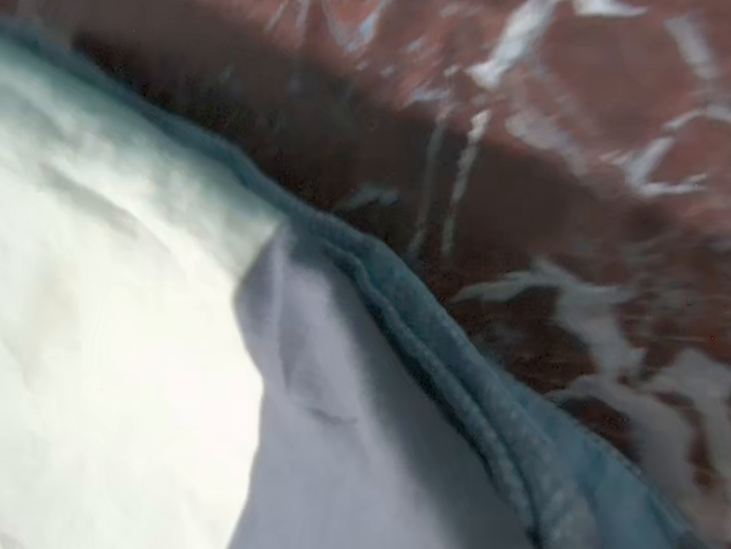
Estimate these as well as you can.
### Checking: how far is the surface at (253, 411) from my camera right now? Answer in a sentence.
From where the picture was taken, the surface at (253, 411) is about 16.8 cm away.

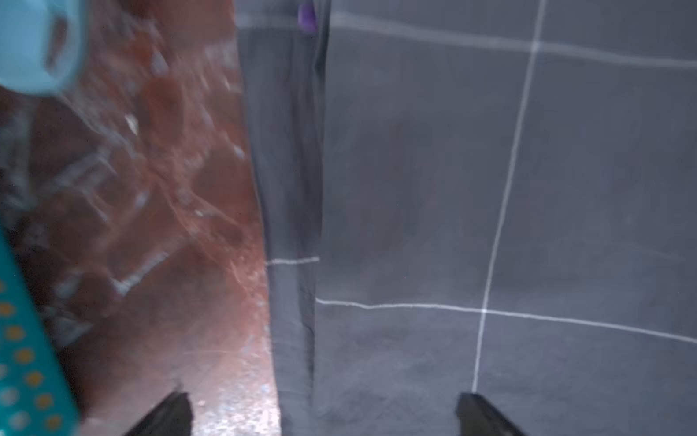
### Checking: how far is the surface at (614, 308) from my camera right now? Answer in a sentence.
From where the picture was taken, the surface at (614, 308) is about 13.5 cm away.

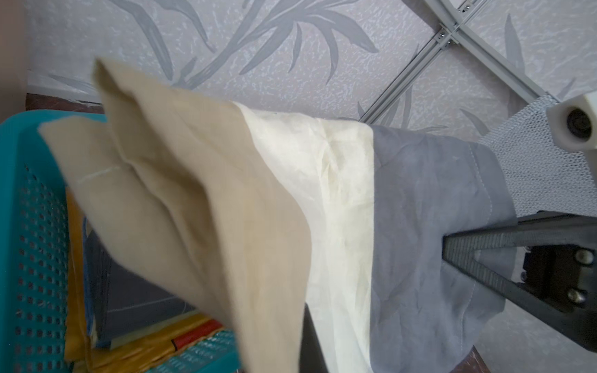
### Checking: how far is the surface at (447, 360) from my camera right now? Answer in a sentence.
From where the picture was taken, the surface at (447, 360) is about 17.7 cm away.

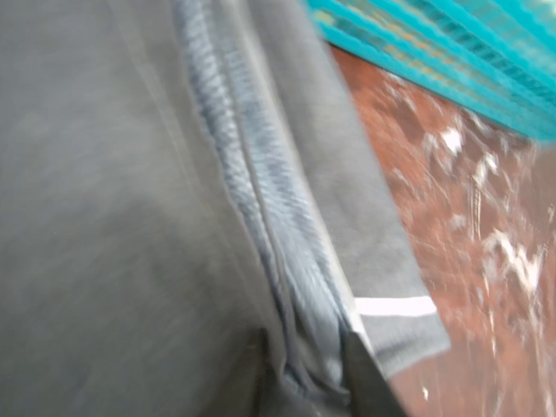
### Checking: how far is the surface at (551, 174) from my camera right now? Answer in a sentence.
From where the picture was taken, the surface at (551, 174) is about 22.3 cm away.

